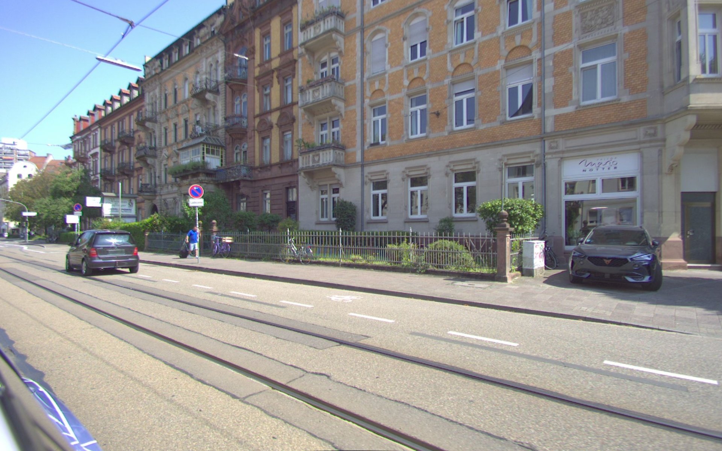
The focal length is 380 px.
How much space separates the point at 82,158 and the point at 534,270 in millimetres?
63099

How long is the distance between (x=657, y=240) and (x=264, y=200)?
75.8 feet

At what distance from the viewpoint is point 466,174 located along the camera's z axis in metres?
20.3

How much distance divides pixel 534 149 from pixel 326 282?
10.3 meters

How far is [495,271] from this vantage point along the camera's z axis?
10.2 metres

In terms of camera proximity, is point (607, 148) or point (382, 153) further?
point (382, 153)

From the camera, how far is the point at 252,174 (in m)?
27.8

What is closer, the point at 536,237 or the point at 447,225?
the point at 536,237

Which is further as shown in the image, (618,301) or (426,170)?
(426,170)

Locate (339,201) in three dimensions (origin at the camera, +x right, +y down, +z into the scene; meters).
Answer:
(-0.88, -1.24, 20.75)

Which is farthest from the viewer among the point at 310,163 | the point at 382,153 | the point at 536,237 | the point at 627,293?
the point at 310,163

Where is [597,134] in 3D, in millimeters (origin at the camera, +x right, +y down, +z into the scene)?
(8888, -3212, 13780)

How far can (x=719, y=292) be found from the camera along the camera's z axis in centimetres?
831

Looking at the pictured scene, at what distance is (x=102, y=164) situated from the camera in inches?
1988

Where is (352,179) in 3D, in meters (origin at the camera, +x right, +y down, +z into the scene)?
(-0.13, -2.46, 21.38)

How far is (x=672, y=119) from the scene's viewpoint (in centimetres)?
1221

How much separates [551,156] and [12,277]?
61.8 feet

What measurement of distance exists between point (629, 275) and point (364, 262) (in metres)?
7.55

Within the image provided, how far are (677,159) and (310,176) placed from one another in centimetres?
1730

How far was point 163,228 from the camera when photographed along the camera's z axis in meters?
25.2

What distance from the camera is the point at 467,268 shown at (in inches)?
433

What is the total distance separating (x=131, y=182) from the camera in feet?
145

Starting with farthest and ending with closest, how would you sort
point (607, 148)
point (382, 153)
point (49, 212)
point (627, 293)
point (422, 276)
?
point (49, 212) → point (382, 153) → point (607, 148) → point (422, 276) → point (627, 293)
